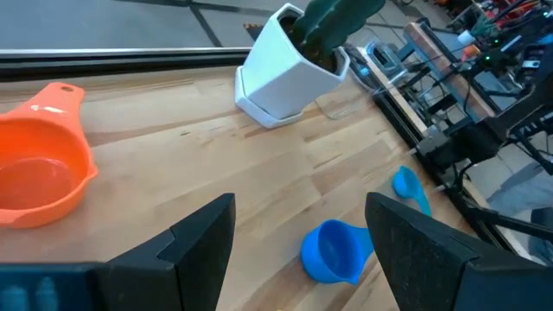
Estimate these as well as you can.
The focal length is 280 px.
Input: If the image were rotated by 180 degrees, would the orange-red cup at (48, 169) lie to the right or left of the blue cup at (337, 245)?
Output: Right
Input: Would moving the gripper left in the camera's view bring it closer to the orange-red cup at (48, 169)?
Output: Yes
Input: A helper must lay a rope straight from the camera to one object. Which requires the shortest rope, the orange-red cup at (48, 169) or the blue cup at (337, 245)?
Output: The orange-red cup
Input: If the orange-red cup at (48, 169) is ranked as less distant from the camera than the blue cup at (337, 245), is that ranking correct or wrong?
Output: Correct
